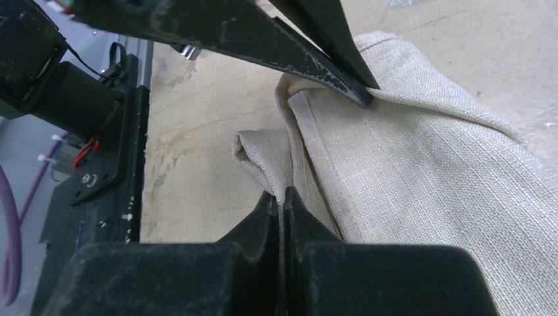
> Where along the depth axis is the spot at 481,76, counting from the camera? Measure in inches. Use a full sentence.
The depth of the spot at 481,76 is 5.8 in.
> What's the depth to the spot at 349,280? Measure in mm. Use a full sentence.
The spot at 349,280 lies at roughly 31 mm from the camera.
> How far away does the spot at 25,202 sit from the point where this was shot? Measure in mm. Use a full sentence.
The spot at 25,202 appears at a camera distance of 329 mm.
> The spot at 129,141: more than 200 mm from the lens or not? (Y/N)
Y.
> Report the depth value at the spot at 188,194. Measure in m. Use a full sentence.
The camera is separated from the spot at 188,194 by 0.216 m.
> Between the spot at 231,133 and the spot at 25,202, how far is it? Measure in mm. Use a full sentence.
Going straight from the spot at 25,202 to the spot at 231,133 covers 289 mm.
